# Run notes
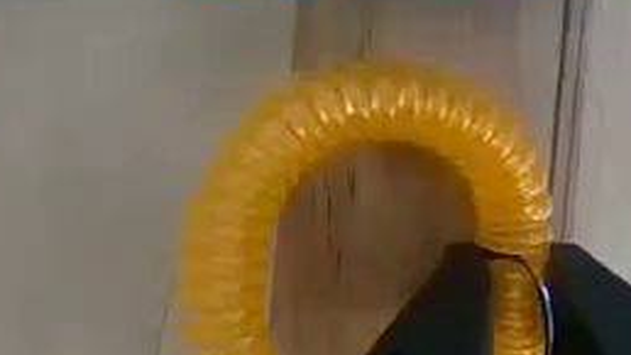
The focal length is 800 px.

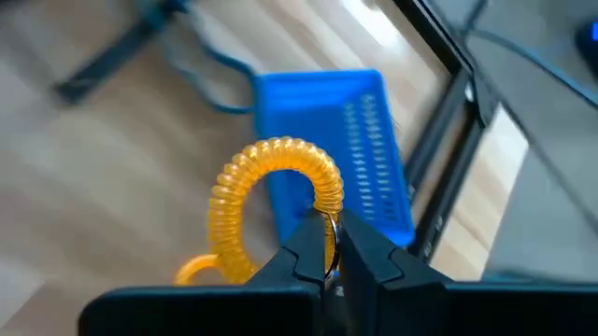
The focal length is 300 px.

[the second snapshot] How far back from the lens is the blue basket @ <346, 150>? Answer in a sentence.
That's 12 inches.
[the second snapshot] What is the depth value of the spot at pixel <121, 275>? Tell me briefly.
8 inches, roughly.
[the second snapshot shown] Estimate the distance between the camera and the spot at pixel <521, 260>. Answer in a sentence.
I'd estimate 76 inches.
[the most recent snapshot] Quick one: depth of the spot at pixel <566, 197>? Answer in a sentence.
I'd estimate 91 inches.
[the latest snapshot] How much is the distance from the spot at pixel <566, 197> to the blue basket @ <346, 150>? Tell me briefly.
Approximately 112 inches.
